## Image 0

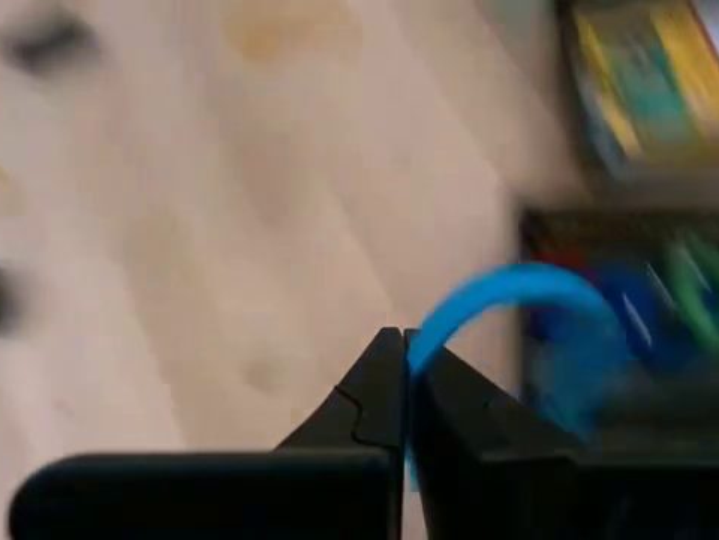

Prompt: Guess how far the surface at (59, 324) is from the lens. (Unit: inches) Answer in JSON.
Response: {"answer_in": 12.0}

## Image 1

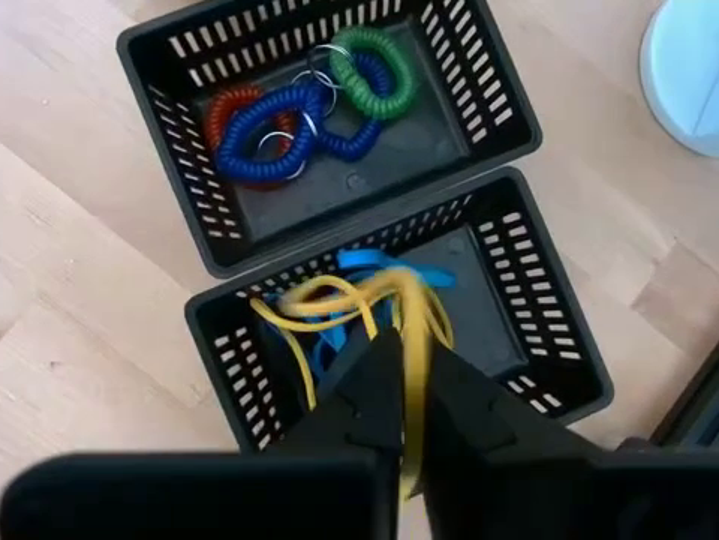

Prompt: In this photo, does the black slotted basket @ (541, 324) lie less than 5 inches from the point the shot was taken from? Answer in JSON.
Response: {"answer": false}

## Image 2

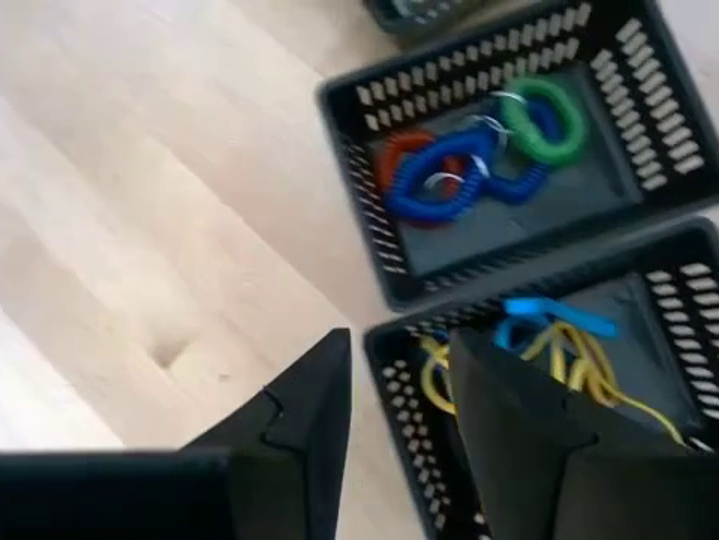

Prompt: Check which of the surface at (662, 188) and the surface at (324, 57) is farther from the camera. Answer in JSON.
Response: {"answer": "surface at (324, 57)"}

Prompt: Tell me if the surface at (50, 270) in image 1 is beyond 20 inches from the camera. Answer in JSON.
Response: {"answer": false}

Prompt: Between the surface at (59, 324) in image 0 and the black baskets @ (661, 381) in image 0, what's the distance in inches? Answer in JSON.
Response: {"answer_in": 13.8}

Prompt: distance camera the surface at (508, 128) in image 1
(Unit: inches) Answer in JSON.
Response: {"answer_in": 8.9}

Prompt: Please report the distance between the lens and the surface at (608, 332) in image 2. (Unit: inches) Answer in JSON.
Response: {"answer_in": 9.4}

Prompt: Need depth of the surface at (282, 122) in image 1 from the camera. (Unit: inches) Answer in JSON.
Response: {"answer_in": 9.7}

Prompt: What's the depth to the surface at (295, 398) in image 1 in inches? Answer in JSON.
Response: {"answer_in": 10.0}

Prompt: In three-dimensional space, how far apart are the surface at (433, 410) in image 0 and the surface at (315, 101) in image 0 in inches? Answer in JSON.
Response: {"answer_in": 10.8}

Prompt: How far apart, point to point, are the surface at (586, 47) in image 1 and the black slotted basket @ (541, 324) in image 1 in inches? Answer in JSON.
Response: {"answer_in": 6.3}

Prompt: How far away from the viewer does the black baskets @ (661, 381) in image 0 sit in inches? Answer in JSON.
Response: {"answer_in": 9.9}

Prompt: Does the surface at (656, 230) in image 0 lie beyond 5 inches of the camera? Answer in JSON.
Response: {"answer": true}

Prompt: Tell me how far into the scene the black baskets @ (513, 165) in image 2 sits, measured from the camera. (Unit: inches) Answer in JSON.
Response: {"answer_in": 10.3}

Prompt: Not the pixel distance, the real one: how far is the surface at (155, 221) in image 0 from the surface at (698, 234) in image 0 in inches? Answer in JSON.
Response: {"answer_in": 12.3}

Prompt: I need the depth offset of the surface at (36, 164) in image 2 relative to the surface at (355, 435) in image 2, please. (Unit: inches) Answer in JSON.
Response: {"answer_in": 1.6}

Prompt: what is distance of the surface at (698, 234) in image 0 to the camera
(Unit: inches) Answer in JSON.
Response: {"answer_in": 9.9}

